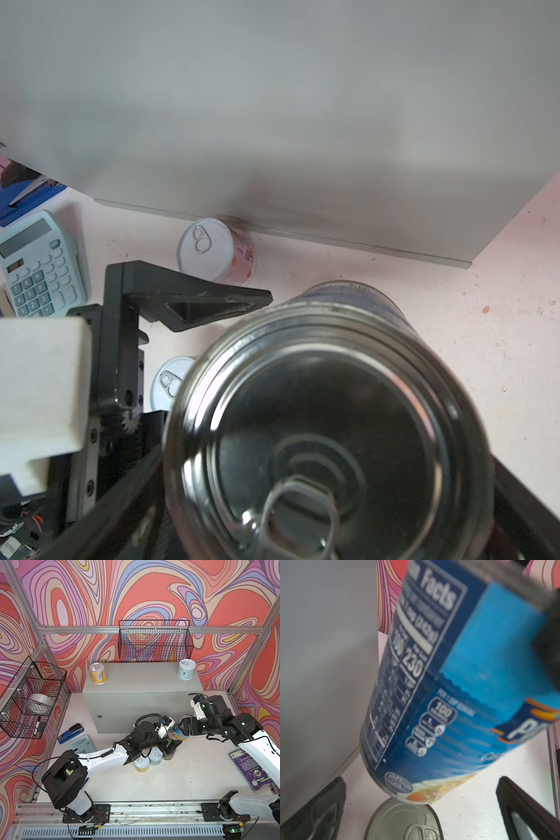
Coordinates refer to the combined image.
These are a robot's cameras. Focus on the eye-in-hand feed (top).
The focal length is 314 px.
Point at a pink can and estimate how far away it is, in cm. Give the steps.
Location: (216, 250)
Edge pixels: (179, 239), (254, 262)
Size in the image = sqrt((254 - 179)**2 + (262 - 239)**2) = 78 px
Real size ~ 9.1 cm
Distance from the camera = focal length * real size / size in the image = 314 * 9.1 / 78 = 36.6 cm
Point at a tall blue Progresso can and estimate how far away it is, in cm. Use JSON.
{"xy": [325, 426], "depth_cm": 8.6}
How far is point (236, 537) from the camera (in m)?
0.09
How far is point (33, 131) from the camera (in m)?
0.26
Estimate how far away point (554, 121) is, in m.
0.12
